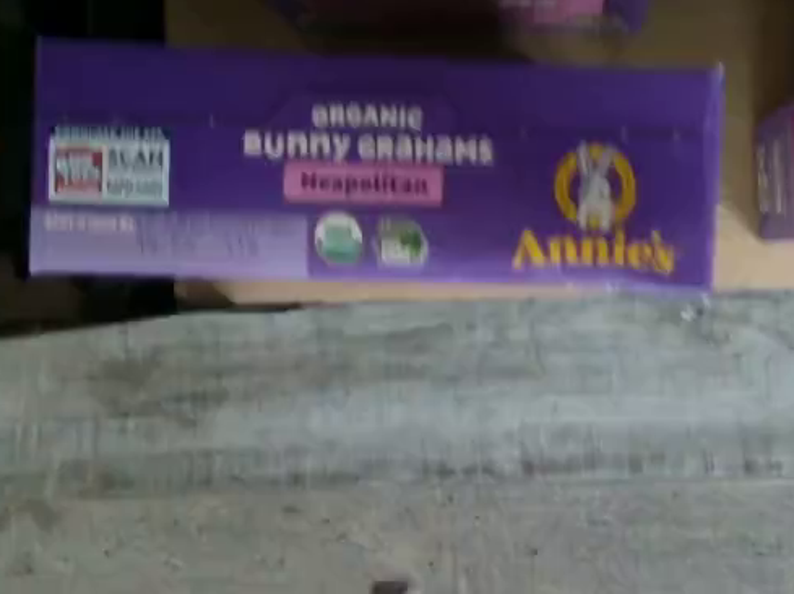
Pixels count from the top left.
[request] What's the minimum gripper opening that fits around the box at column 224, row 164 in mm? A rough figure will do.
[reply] 44
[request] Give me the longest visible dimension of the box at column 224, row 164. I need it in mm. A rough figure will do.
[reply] 135
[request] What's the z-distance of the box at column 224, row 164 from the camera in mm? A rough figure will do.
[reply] 194
